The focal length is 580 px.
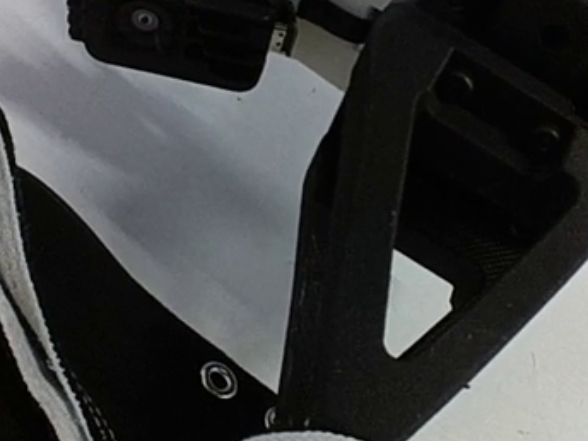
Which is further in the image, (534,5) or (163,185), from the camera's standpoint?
(163,185)

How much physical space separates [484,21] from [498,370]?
0.148m

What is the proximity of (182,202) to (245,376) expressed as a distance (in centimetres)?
7.7

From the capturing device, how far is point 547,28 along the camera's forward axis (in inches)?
4.13

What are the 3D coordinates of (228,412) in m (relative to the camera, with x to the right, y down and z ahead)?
(-0.014, 0.041, 0.120)

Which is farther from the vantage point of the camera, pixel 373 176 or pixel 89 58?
pixel 89 58

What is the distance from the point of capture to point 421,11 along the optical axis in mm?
112

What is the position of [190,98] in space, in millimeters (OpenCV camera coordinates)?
(-40, -46, 217)

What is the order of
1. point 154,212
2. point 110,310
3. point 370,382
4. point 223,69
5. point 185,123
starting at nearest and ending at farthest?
1. point 370,382
2. point 110,310
3. point 223,69
4. point 154,212
5. point 185,123

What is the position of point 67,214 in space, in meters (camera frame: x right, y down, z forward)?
(-0.053, 0.000, 0.130)

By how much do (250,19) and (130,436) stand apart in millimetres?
95

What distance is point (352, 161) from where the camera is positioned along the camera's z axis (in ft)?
0.337

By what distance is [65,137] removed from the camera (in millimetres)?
180

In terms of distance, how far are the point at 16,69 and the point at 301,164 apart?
0.113 meters

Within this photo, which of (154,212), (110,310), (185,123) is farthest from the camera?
(185,123)

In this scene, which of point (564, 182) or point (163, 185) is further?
point (163, 185)

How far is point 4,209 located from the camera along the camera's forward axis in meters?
0.099

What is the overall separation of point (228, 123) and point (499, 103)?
0.128 metres

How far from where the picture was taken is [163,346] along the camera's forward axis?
0.403 ft

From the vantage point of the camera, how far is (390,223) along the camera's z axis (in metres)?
0.098

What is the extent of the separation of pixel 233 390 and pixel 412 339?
98 mm

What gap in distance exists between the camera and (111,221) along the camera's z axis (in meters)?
0.173

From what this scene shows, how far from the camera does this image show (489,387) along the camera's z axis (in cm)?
20.9
